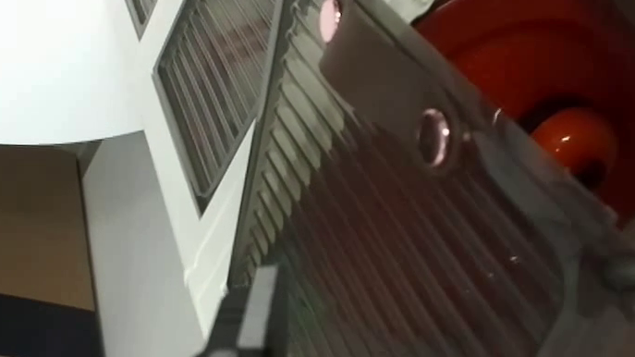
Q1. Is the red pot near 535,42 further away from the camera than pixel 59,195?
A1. No

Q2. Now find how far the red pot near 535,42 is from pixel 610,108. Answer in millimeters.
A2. 81 mm

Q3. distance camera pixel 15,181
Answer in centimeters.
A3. 160.1 cm

